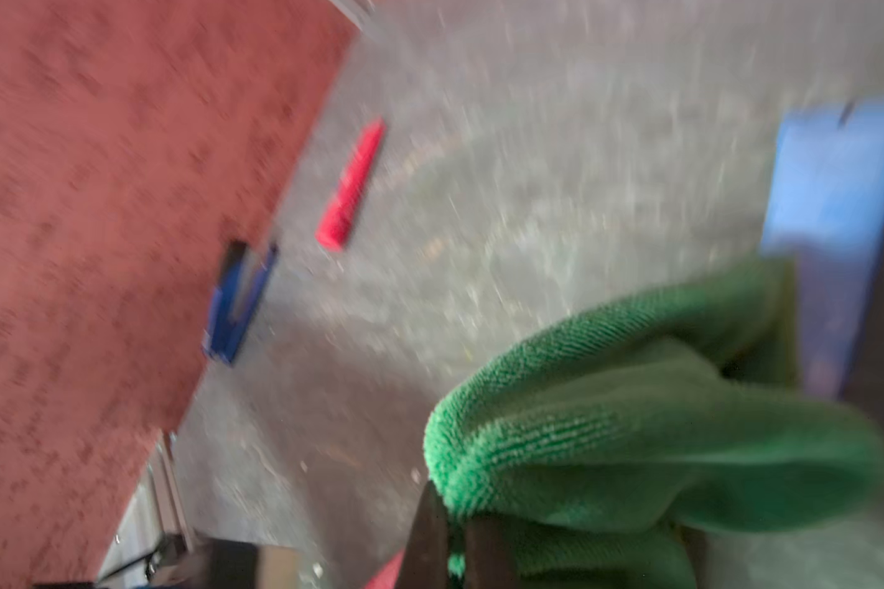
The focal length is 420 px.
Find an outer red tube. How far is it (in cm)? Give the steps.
Position in the image: (343, 205)
Edges: (325, 248), (383, 121)
Size in the image = √((383 - 325)² + (248 - 121)²) = 140 px
True size ≈ 15.6 cm
Depth = focal length × true size / size in the image = 420 × 15.6 / 140 = 46.8 cm
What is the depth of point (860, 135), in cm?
17.3
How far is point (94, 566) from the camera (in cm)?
62.6
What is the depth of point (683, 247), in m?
0.216
